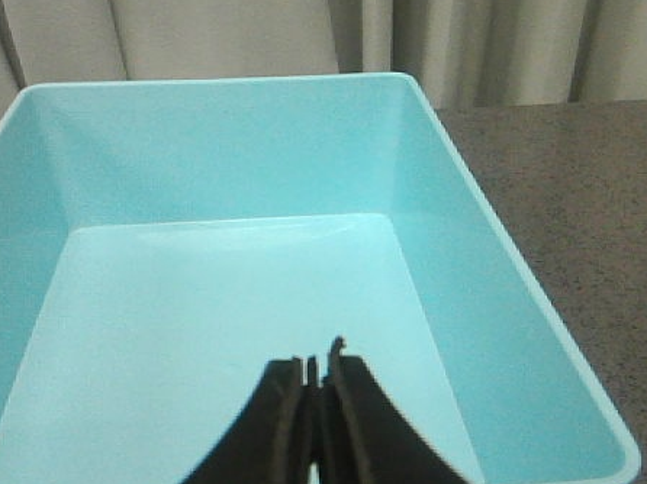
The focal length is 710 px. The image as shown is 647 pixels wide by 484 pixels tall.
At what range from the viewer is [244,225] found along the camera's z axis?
0.485m

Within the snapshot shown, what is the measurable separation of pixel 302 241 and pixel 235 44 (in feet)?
0.746

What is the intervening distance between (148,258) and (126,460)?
0.159m

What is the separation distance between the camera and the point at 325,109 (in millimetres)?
451

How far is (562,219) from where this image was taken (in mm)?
497

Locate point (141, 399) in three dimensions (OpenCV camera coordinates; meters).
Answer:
(-0.090, 0.078, 0.351)

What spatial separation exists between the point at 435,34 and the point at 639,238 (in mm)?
271

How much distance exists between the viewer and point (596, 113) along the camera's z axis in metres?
0.649

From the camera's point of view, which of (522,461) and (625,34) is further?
(625,34)

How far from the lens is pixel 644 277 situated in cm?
44.0

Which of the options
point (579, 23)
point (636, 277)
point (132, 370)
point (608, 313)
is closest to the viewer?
point (132, 370)

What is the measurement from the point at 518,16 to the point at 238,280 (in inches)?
15.48

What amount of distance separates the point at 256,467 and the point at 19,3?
56.6 centimetres

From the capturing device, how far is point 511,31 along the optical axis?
2.186 feet

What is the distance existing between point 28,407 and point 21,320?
0.054 metres

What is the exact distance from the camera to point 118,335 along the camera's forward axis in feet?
1.283

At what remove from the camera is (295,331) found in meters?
0.394

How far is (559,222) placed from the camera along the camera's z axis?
0.494 m

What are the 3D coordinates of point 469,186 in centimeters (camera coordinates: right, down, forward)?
(6.7, -2.6, 32.7)

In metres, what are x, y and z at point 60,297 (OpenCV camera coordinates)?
(-0.155, 0.033, 0.419)

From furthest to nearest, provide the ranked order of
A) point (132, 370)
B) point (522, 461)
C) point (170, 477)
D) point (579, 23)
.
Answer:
point (579, 23) > point (132, 370) > point (170, 477) > point (522, 461)

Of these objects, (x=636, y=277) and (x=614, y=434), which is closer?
(x=614, y=434)

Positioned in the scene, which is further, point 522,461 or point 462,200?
point 462,200
